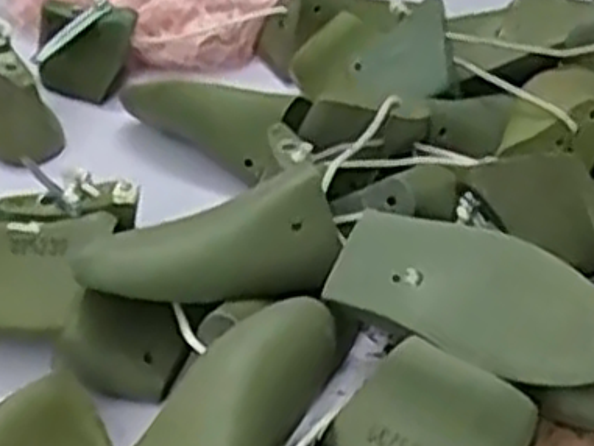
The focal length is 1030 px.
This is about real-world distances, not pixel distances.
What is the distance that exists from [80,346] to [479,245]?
10.26 inches

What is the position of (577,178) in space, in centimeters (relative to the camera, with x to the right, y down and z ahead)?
(19.6, -3.1, 71.5)

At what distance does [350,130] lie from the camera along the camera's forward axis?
777mm

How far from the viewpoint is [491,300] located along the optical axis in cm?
61.9

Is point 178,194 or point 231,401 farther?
point 178,194

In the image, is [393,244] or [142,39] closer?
[393,244]

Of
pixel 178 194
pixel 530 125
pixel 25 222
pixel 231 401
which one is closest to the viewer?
pixel 231 401

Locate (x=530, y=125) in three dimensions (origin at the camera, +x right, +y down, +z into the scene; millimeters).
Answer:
(179, -75, 786)

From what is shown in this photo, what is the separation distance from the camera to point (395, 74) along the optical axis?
0.864m

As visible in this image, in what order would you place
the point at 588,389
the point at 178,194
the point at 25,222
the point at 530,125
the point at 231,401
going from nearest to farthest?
the point at 231,401, the point at 588,389, the point at 25,222, the point at 530,125, the point at 178,194

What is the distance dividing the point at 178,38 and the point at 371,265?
1.304ft

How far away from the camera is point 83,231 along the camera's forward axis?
69.2cm

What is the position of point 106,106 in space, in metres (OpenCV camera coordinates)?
(-0.171, -0.104, 0.934)

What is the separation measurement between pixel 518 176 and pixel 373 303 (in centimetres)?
15.3

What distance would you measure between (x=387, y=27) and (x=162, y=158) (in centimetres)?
22.4

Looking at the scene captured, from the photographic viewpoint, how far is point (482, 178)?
0.716 meters

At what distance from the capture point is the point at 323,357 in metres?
0.627

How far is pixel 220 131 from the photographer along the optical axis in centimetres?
84.6

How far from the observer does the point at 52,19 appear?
3.079ft

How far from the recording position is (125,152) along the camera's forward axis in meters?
0.908

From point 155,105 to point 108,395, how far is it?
28.2cm

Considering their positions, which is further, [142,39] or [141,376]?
[142,39]

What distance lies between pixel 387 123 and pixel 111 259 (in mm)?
231
